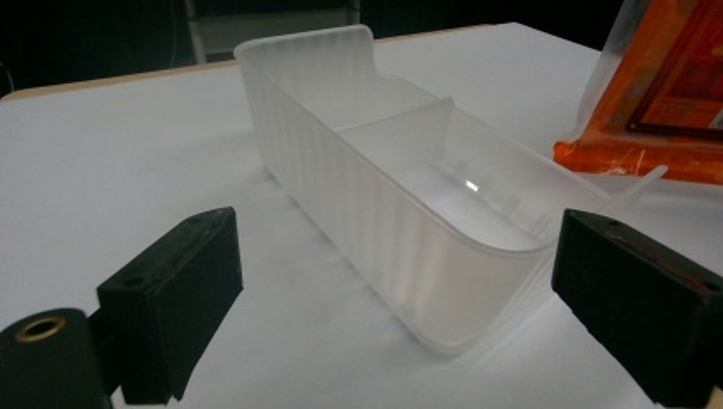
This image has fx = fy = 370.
Q1. Please tell me the depth of the spot at pixel (464, 275) as seen from the camera. Report lengths in millimetres. Use a full sentence.
A1. The spot at pixel (464, 275) appears at a camera distance of 142 mm.

Q2. What is the range offset of the spot at pixel (389, 91) behind the spot at pixel (225, 322)? Report lengths in millimetres. Use a full sentence.
A2. How much farther the spot at pixel (389, 91) is than the spot at pixel (225, 322) from the camera: 131 mm.

Q3. distance camera the spot at pixel (628, 258)
Report lengths in millimetres. Use a full sentence.
A3. The distance between the lens and the spot at pixel (628, 258) is 71 mm.

Q4. Q: distance between the spot at pixel (225, 322) and the spot at pixel (464, 275)? Report lengths in millimetres. Use a full sentence.
A4. Going straight from the spot at pixel (225, 322) to the spot at pixel (464, 275) covers 132 mm.

Q5. Which of these two is further from the camera: the spot at pixel (34, 208), the spot at pixel (522, 358)? Use a full sentence.
A5. Given the spot at pixel (34, 208) and the spot at pixel (522, 358), the farther one from the lens is the spot at pixel (34, 208).

Q6. Estimate depth: the spot at pixel (89, 339). Report lengths in millimetres. Use a full sentence.
A6. From the viewpoint of this photo, the spot at pixel (89, 339) is 54 mm away.

